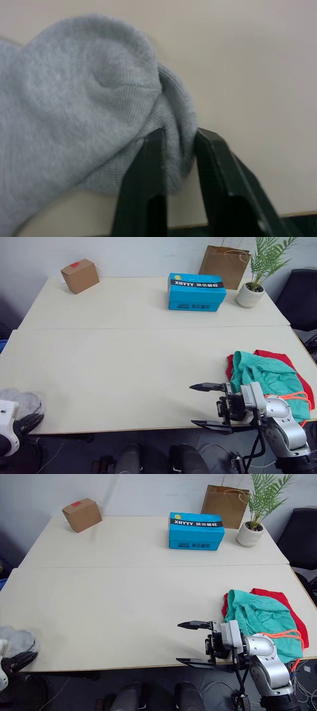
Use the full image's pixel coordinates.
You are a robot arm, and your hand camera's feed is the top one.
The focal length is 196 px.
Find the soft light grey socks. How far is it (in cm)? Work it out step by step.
Pixel: (84, 99)
Edge pixels: (54, 24), (102, 193)
Size in pixels = √((102 - 54)² + (193 - 24)²) = 176 px
Actual size ≈ 8.7 cm
Distance from the camera = focal length × actual size / size in pixels = 196 × 8.7 / 176 = 9.7 cm
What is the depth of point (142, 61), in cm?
9.4
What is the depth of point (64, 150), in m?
0.086
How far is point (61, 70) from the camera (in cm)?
9.9
